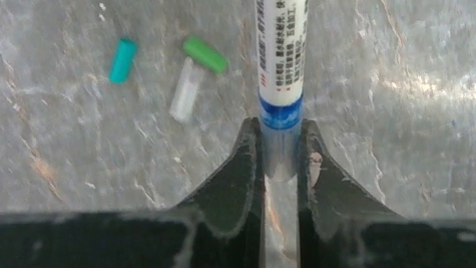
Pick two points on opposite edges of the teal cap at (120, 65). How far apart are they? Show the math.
True span ~ 3.2 cm
Edges: (116, 82), (129, 39)
Apparent span = sqrt((129 - 116)**2 + (82 - 39)**2) = 45 px
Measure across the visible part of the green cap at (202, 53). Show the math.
True span ~ 3.3 cm
Edges: (185, 40), (224, 69)
Apparent span = sqrt((224 - 185)**2 + (69 - 40)**2) = 49 px
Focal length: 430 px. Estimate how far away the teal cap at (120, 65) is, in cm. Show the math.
Depth = focal length * true span / apparent span = 430 * 3.2 / 45 = 30.6 cm
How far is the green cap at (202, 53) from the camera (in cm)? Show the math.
Depth = focal length * true span / apparent span = 430 * 3.3 / 49 = 29.0 cm
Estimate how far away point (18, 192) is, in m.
0.332
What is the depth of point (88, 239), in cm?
3.4
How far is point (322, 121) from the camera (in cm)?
31.3
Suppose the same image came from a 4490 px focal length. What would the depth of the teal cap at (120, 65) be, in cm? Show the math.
Depth = focal length * true span / apparent span = 4490 * 3.2 / 45 = 319.3 cm
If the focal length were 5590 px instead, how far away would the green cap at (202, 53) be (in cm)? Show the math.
Depth = focal length * true span / apparent span = 5590 * 3.3 / 49 = 376.5 cm
